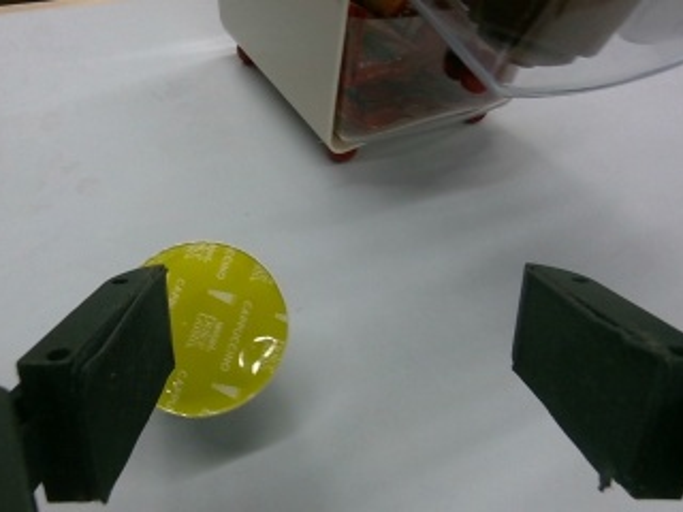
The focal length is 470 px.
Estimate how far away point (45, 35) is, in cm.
34.0
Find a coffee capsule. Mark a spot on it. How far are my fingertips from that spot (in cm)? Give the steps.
Where the fingertips would meet: at (347, 287), depth ≈ 11.4 cm
Coffee capsule: at (220, 325), depth ≈ 14.0 cm
Ahead = object depth - fingertip depth = 14.0 - 11.4 = 2.6 cm
Right of the fingertips ≈ -3.6 cm
Down from the fingertips ≈ 1.3 cm
Total distance = √(ahead² + right² + down²) = √(2.6² + (-3.6)² + 1.3²) = 4.6 cm
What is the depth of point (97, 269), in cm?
19.6
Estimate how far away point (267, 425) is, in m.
0.156
